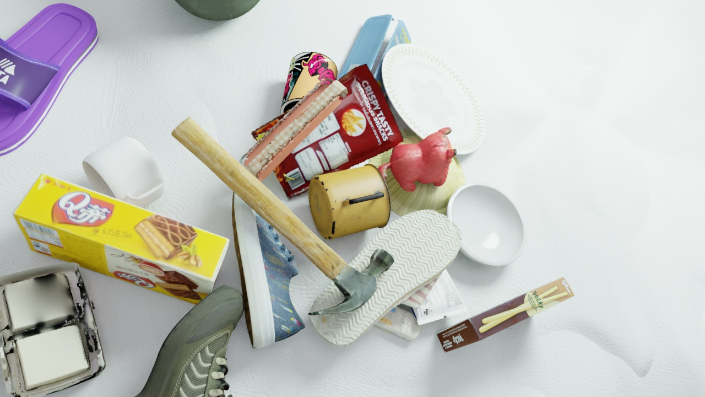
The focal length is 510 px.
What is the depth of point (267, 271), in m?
0.651
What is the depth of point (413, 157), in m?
0.747
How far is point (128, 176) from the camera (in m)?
0.632
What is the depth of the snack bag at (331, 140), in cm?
77.2
